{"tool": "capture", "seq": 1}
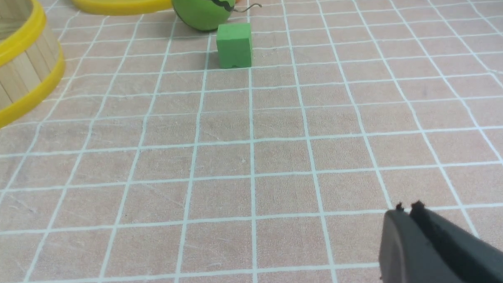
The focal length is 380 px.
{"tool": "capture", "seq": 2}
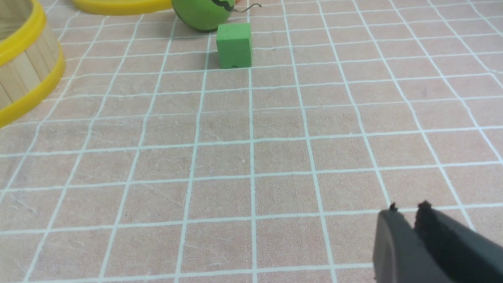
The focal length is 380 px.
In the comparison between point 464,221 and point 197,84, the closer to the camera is point 464,221.
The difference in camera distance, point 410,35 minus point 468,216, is 18.5 centimetres.
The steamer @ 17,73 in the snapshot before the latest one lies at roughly 36.3 centimetres from the camera.
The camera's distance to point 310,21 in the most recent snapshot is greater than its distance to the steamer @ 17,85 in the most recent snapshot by 12.9 centimetres.
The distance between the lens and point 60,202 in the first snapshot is 29.9 centimetres.
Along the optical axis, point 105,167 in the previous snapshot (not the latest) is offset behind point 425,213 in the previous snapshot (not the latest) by 22.2 centimetres.
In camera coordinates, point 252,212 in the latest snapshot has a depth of 28.1 centimetres.
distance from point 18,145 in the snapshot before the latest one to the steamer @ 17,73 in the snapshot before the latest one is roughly 7.0 centimetres
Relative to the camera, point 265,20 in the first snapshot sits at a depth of 50.3 centimetres.
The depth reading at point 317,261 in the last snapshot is 24.9 centimetres.
